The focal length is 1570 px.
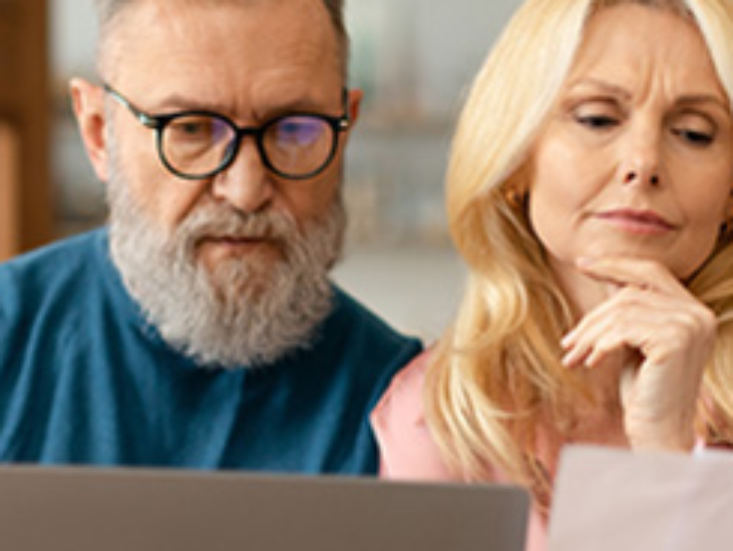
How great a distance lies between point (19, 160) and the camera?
302 centimetres

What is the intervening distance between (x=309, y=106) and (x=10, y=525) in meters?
0.55

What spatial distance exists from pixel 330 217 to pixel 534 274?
0.19 meters

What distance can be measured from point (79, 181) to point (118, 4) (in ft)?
12.2

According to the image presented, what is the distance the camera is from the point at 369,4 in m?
4.99

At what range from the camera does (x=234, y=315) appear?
1299mm

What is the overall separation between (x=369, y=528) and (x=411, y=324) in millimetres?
4282

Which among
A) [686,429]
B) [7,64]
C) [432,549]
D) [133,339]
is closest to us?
[432,549]

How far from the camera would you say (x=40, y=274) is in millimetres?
1390

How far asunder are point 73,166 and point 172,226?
3836 mm

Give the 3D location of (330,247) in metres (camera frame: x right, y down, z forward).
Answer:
(-0.03, -0.02, 1.38)

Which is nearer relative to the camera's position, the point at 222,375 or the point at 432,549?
the point at 432,549

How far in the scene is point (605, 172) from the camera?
1237 millimetres

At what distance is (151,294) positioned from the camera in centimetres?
132

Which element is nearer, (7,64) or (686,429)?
(686,429)

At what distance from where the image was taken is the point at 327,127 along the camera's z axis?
1325 millimetres

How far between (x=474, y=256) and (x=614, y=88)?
0.20 metres

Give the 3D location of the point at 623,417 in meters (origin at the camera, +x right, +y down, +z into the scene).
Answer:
(0.20, 0.11, 1.24)

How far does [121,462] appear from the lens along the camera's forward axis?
1286mm

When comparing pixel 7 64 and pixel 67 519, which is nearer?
pixel 67 519

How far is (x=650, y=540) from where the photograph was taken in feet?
2.75

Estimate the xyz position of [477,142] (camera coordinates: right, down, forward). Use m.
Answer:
(0.09, -0.11, 1.32)

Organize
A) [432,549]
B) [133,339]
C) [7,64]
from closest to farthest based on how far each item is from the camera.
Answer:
[432,549]
[133,339]
[7,64]
